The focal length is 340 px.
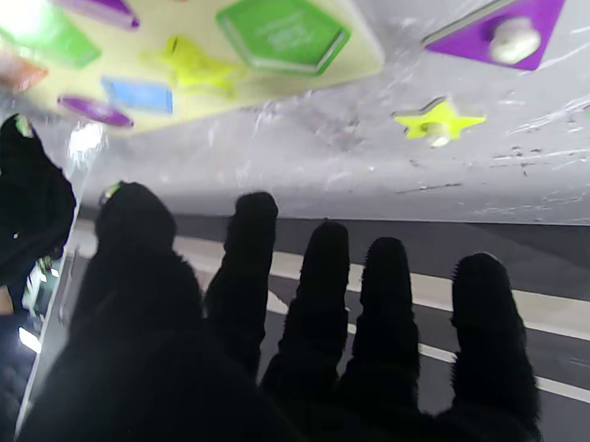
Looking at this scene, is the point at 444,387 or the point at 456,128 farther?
the point at 444,387

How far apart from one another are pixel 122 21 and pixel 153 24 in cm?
1.3

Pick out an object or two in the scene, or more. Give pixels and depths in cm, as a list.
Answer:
- yellow star (437,120): 18.2 cm
- purple triangle (507,35): 12.0 cm

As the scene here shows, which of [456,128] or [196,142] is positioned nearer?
[456,128]

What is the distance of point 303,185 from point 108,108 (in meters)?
0.178

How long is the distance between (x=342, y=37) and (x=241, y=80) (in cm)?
5.5

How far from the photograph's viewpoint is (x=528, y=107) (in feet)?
0.532

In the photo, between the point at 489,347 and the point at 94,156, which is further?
the point at 94,156

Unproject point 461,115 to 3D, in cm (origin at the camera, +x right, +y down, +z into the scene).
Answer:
(8.3, -5.3, 17.6)

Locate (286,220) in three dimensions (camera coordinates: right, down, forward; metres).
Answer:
(-0.014, -0.001, 0.495)

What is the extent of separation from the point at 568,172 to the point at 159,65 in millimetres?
251

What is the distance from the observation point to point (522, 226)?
1.173 ft

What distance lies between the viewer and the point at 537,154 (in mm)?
207

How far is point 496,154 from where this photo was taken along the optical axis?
21.3 centimetres

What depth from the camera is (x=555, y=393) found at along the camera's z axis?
33.9cm

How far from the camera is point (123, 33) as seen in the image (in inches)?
5.27

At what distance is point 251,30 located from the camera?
128mm

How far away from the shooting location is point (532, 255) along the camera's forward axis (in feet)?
1.177
